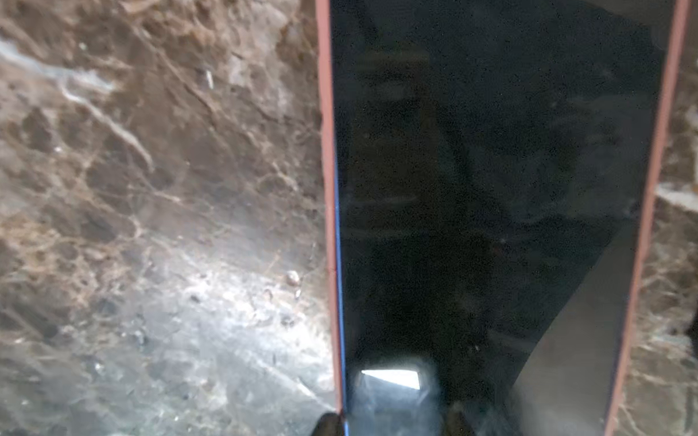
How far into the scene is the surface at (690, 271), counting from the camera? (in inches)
about 3.8 inches
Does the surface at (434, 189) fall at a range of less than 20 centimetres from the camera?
yes
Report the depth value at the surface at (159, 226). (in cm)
about 10.8 centimetres
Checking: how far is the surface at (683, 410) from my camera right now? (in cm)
about 10.8 centimetres
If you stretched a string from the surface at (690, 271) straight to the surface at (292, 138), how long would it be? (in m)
about 0.112 metres
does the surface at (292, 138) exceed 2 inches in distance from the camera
yes
